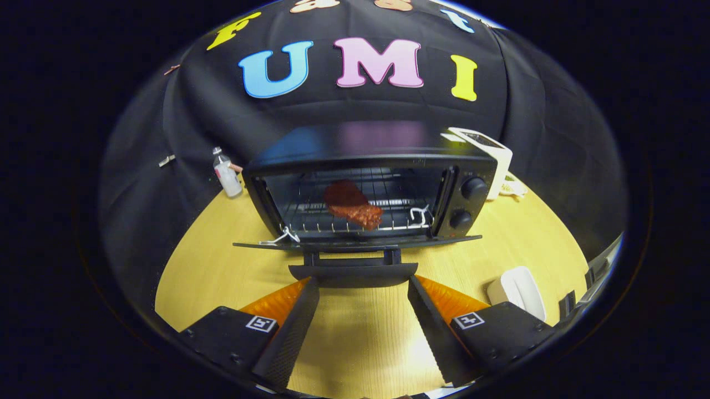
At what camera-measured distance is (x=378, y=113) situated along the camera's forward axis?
2.154 ft

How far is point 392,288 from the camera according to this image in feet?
0.778

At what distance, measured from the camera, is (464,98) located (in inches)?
23.74

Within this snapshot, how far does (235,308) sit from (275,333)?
0.777 ft

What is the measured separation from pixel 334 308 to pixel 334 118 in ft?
2.408

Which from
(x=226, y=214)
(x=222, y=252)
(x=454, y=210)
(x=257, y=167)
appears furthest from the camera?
(x=226, y=214)

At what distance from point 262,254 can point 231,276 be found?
8.3cm

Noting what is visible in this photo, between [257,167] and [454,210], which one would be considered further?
[454,210]

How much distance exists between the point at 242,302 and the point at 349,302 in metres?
0.175

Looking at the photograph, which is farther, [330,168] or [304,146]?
[304,146]

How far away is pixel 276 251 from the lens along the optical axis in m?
0.296

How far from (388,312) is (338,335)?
0.077 meters

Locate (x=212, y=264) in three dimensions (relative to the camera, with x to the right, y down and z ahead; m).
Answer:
(-0.302, 0.135, 0.258)

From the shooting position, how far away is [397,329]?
0.601 ft

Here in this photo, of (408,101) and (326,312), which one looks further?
(408,101)

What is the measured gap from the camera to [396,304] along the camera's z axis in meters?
0.215

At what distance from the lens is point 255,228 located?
0.347m

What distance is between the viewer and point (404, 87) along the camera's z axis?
58.4 cm

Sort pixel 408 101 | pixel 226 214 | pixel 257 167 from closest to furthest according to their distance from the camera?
pixel 257 167 < pixel 226 214 < pixel 408 101

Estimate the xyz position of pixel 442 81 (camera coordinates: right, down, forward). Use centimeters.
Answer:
(36.4, -64.3, 55.2)

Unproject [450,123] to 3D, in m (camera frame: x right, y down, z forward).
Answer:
(0.419, -0.449, 0.691)

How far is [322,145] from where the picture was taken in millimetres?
202

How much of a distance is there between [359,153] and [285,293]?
6.09 inches
